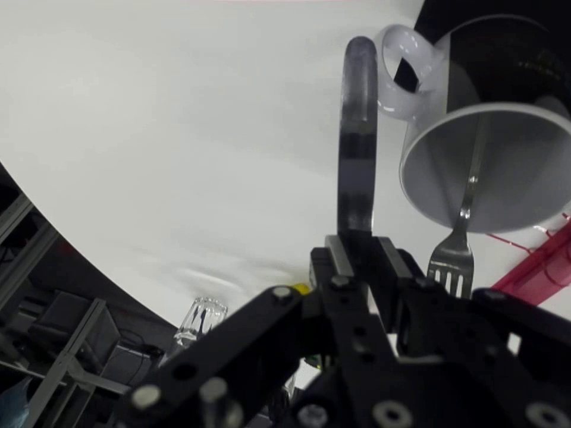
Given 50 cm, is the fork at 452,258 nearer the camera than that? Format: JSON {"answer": true}
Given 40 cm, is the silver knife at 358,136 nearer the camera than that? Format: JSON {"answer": true}
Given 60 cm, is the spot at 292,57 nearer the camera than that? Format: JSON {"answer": true}
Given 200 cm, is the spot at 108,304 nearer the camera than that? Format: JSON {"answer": false}
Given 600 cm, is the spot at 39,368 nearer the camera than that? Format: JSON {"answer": true}
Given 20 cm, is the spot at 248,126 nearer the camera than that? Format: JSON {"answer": false}
